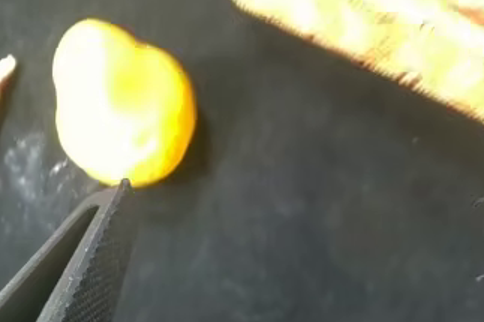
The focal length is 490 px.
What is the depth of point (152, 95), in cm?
24.0
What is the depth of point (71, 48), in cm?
21.8
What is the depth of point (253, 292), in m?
0.265
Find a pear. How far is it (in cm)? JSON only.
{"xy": [125, 102], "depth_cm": 23.2}
